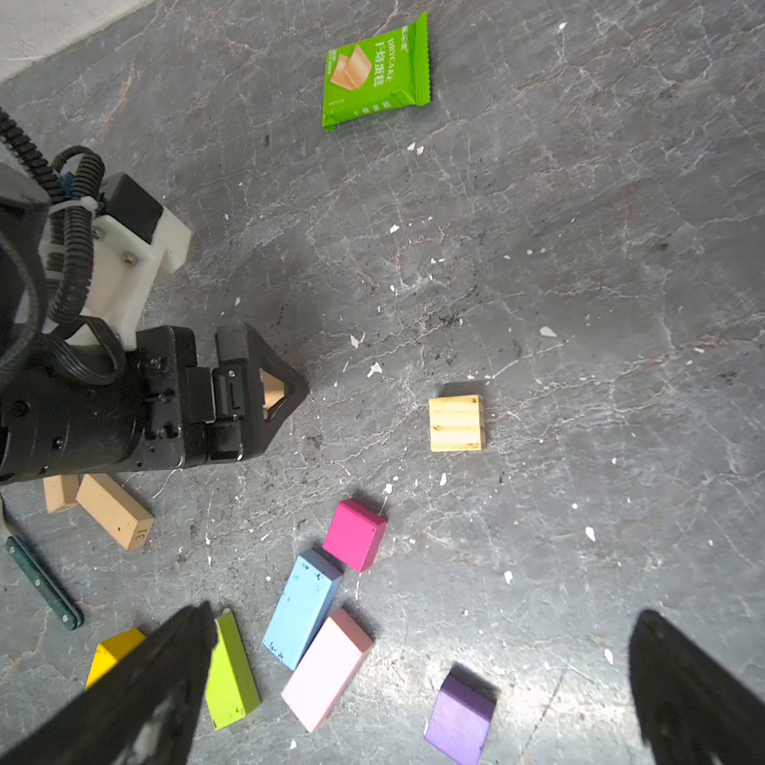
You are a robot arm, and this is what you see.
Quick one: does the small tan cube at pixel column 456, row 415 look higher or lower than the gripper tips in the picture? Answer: Higher.
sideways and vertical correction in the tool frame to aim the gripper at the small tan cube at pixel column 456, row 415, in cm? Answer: right by 2.3, down by 3.8
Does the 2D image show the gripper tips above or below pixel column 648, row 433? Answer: Below.
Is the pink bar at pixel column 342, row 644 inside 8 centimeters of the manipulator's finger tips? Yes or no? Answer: No.
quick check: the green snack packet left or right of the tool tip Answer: left
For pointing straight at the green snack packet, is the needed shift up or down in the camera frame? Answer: up
